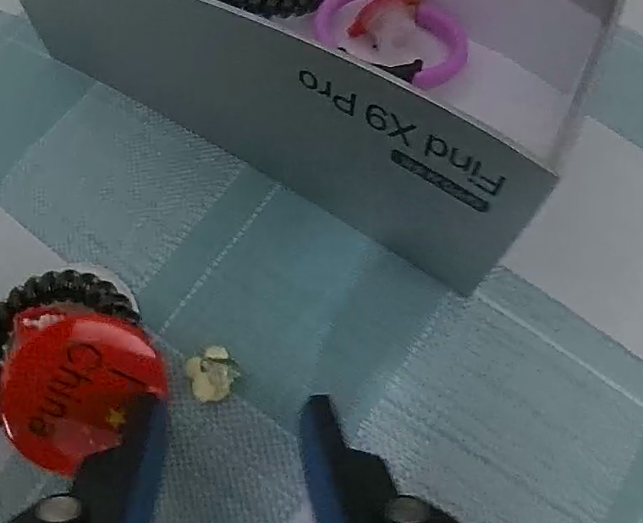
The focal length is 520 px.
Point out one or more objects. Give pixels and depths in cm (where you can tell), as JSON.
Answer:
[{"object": "red round badge", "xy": [77, 393], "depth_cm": 10.6}, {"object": "purple bracelet", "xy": [391, 29]}, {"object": "grey box", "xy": [306, 84], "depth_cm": 10.7}]

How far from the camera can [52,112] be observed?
167 millimetres

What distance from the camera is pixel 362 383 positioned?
0.432 feet

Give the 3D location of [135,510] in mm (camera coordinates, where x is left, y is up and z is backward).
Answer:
(29, -41, -74)

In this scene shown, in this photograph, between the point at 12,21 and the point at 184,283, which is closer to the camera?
the point at 184,283

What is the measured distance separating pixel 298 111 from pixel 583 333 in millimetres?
100

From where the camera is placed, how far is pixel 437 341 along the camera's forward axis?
137 mm

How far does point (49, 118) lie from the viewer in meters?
0.17

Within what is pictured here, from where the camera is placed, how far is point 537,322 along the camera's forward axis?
0.14 m

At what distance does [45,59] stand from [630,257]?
22.6 cm

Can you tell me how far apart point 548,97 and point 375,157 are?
0.10 m

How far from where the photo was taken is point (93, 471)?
0.08m

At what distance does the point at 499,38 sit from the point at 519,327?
0.336 feet

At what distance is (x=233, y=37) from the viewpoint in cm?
10.6

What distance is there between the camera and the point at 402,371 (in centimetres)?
13.3

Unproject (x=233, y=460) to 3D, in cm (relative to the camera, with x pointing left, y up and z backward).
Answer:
(2.1, -5.0, -12.3)

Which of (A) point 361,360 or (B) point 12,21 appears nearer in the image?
(A) point 361,360
